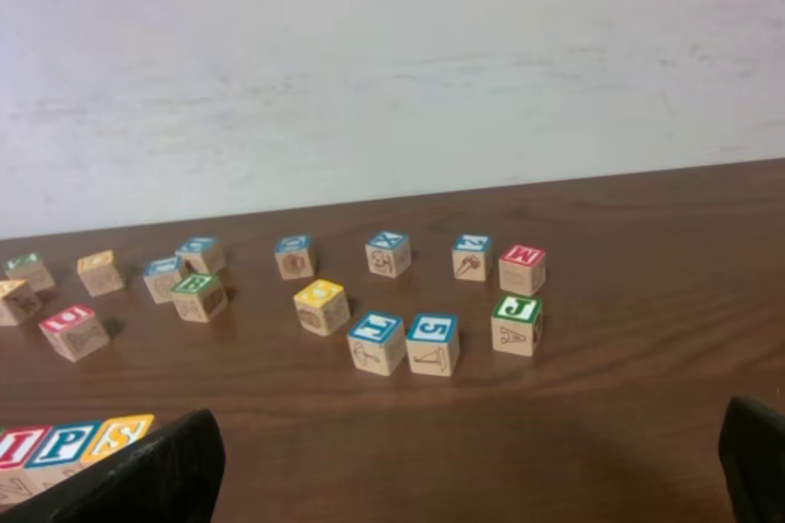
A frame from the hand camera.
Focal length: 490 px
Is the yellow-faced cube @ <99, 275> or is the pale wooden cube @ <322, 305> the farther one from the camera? yellow-faced cube
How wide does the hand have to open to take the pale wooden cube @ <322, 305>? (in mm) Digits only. 40
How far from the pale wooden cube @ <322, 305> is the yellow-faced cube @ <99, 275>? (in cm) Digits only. 25.5
